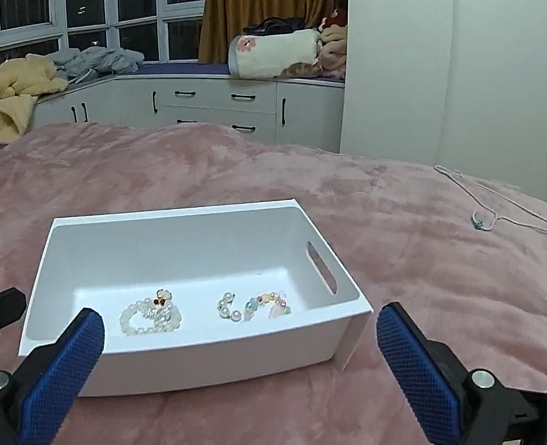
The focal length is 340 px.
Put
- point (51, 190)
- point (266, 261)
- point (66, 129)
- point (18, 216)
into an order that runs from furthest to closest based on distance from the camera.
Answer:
1. point (66, 129)
2. point (51, 190)
3. point (18, 216)
4. point (266, 261)

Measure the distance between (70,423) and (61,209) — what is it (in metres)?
0.335

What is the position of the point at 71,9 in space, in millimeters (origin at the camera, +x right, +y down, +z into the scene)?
(-1511, -1637, 1857)

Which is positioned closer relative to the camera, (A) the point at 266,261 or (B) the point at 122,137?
(A) the point at 266,261

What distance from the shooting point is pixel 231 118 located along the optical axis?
171.6 centimetres

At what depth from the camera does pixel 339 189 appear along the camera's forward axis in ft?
2.061

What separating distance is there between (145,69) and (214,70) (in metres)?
0.584

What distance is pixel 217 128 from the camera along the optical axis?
77.0 centimetres

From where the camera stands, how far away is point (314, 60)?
143.2 centimetres

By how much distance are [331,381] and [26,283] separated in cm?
37.2

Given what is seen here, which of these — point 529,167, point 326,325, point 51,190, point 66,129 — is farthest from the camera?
point 529,167

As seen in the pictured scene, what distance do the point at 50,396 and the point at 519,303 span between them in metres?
0.508

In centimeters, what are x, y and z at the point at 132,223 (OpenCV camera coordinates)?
(-15.2, 0.2, 34.3)

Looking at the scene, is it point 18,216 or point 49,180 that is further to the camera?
point 49,180

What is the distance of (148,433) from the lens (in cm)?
24.4

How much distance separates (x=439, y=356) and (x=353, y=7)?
4.015ft

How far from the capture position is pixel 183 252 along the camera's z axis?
0.385 meters

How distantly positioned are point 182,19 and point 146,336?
8.170 ft

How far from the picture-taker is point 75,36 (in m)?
1.989

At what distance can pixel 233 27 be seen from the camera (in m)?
1.848

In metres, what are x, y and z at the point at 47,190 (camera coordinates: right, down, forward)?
(-0.479, -0.066, 0.601)

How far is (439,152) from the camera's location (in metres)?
1.171

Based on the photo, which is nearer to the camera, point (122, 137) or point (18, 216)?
point (18, 216)
